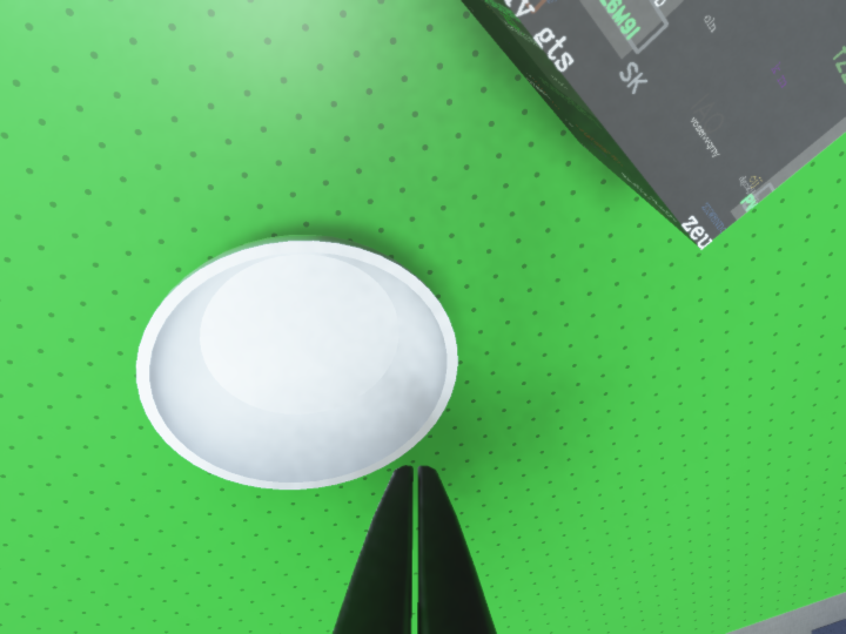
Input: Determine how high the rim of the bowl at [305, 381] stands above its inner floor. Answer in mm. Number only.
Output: 22
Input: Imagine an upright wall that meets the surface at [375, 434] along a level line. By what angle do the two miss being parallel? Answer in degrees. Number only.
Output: 28
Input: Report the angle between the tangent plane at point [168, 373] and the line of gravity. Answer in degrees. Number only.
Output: 29
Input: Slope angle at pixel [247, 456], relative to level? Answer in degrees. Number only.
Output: 66
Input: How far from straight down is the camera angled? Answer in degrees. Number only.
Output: 36
